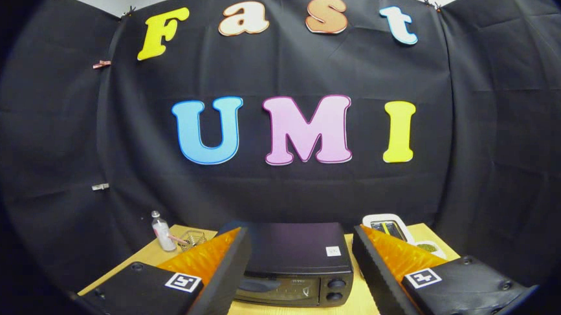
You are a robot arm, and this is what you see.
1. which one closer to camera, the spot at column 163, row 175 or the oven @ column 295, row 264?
The oven @ column 295, row 264.
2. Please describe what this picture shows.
The picture shows a wide-angle view from a gripper with two orange and black fingers, facing a black appliance on a light wooden table, with colorful letters reading "Fast UMI" on a black curtain behind it.
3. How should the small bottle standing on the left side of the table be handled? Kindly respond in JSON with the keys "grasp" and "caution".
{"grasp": "Hold it gently around the middle of its body and keep it upright.", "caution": "Avoid squeezing it hard or knocking it over, as it may contain something that could spill."}
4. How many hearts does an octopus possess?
An octopus possesses three hearts.
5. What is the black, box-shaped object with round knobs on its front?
It appears to be a toaster oven.
